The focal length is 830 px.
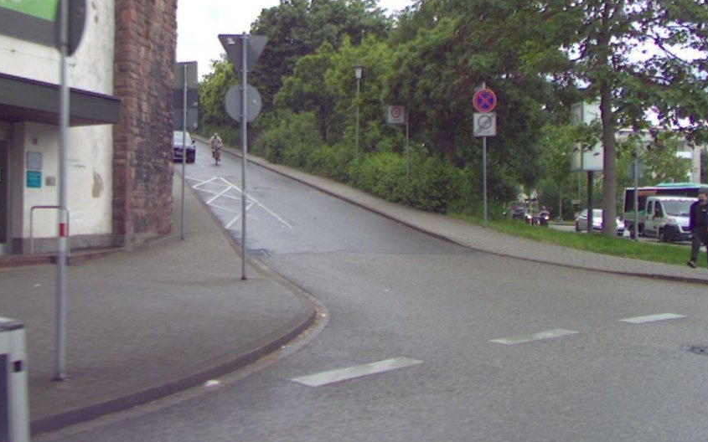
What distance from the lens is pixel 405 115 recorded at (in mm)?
28778

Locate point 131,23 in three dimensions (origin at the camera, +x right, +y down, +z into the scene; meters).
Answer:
(-4.55, -3.93, 16.54)

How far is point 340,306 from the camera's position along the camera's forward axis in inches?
418

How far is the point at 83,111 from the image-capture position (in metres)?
13.9

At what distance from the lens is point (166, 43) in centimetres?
1854

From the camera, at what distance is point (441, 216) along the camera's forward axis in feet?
81.3

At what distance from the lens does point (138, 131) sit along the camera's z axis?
667 inches

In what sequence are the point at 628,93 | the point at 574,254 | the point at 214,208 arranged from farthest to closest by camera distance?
the point at 214,208 > the point at 628,93 > the point at 574,254

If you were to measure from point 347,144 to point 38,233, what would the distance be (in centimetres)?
2422

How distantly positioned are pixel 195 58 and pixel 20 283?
8.98 m

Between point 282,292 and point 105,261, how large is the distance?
15.0 feet

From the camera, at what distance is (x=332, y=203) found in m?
27.9

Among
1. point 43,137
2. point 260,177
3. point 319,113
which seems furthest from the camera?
point 319,113

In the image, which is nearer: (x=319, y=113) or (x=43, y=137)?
(x=43, y=137)

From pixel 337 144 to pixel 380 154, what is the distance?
5.40 meters

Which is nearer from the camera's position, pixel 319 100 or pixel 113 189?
pixel 113 189

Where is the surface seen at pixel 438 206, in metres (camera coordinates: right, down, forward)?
(2.50, -0.43, 26.90)

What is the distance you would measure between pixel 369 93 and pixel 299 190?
20.4 feet

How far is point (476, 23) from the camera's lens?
24230 millimetres

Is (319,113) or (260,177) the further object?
(319,113)

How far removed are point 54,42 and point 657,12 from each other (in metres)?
17.0

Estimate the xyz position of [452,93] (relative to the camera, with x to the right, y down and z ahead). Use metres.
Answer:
(2.85, -3.75, 26.46)

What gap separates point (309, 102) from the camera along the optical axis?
42.1m
